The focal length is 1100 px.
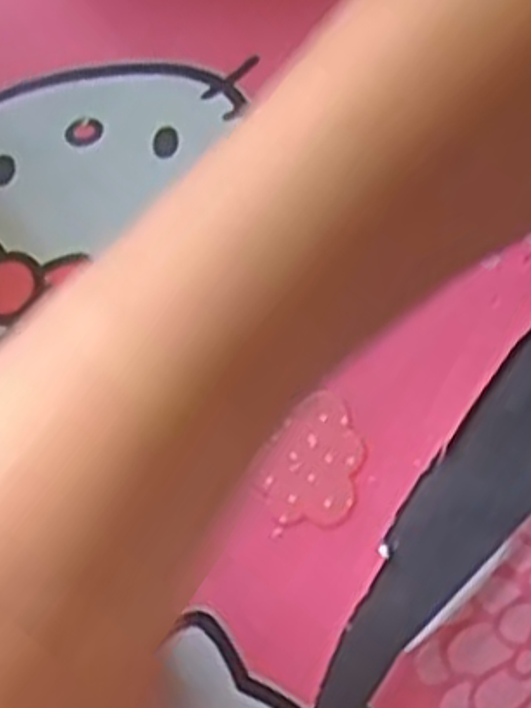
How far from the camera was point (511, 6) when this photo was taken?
0.166m

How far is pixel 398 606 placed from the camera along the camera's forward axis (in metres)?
0.243

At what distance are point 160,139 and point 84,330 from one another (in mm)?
120

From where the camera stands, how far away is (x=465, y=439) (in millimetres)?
250

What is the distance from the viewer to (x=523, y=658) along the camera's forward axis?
23.9cm

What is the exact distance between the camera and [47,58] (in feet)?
0.912

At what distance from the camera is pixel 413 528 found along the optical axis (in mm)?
247

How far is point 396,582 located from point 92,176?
0.394 feet

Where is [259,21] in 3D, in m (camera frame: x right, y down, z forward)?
(-0.002, -0.084, 0.274)

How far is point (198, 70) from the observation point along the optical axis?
0.273m

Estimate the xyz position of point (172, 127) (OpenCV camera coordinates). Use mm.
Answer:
(-23, -56, 270)

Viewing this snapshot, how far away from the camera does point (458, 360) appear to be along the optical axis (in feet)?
0.825

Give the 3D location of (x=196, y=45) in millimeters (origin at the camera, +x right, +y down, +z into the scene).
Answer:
(-17, -78, 275)

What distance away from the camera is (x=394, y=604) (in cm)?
24.3
